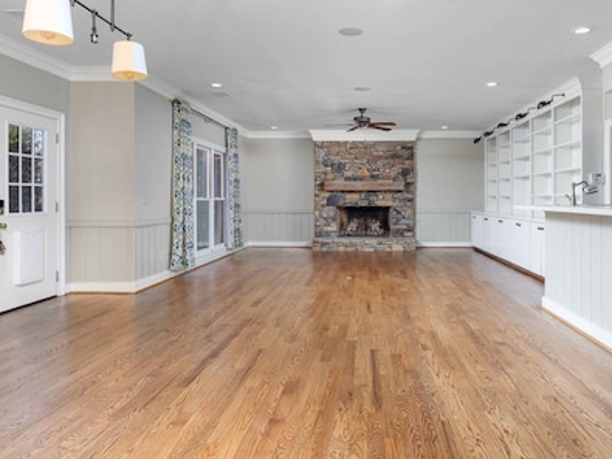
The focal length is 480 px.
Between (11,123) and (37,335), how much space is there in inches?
82.9

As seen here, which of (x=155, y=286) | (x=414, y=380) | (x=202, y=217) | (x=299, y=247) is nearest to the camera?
(x=414, y=380)

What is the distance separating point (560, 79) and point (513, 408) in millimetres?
4504

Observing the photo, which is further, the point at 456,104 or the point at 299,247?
the point at 299,247

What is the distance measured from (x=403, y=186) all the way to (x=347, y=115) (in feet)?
7.55

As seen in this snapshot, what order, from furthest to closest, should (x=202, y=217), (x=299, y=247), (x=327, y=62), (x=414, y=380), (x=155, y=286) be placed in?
1. (x=299, y=247)
2. (x=202, y=217)
3. (x=155, y=286)
4. (x=327, y=62)
5. (x=414, y=380)

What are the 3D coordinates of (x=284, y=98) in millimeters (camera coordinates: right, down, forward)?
(-289, -1866, 6749)

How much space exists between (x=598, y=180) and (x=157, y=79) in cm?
496

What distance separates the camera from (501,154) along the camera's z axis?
848 centimetres

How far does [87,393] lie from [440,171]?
27.5 feet

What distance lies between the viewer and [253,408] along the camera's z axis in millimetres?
2533

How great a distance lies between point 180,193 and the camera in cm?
670

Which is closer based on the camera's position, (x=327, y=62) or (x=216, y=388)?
(x=216, y=388)

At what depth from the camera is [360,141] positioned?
32.1ft

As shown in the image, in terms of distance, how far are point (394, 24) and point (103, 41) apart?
8.66 feet

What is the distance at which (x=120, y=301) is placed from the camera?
17.2 feet

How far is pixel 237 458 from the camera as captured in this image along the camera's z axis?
6.79 ft

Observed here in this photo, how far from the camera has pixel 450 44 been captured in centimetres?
424

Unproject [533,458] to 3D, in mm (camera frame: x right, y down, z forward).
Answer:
(940, 936, 1941)

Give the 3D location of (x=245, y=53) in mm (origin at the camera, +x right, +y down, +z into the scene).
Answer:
(-580, -1737, 4694)

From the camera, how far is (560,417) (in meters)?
2.27

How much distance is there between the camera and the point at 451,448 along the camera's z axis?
2044mm

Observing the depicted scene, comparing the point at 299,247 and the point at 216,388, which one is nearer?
the point at 216,388
